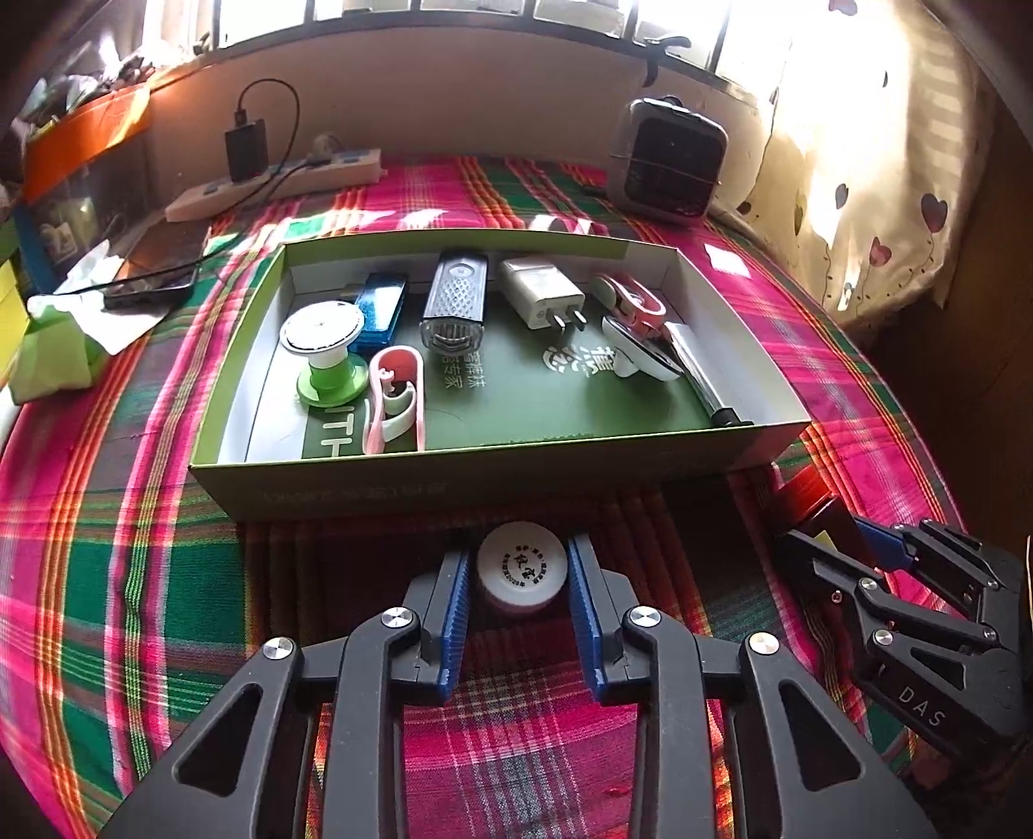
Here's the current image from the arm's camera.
[INFO] the green box depth (cm): 16.7
[INFO] the white charger at (540, 292) aperture needed (cm): 4.1
[INFO] viewer distance to the white charger at (540, 292) (cm): 18.8
